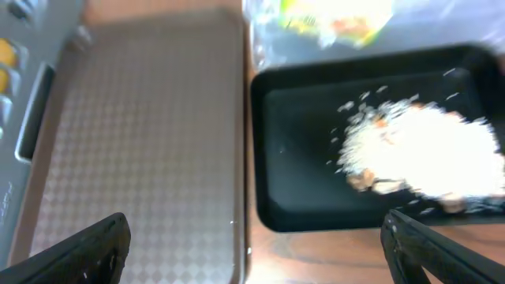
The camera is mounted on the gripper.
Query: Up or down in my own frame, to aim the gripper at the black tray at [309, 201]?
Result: Down.
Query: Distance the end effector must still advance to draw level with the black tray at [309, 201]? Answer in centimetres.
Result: Approximately 16.5 centimetres.
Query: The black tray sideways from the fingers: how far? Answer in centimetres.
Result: Right: 6.7 centimetres.
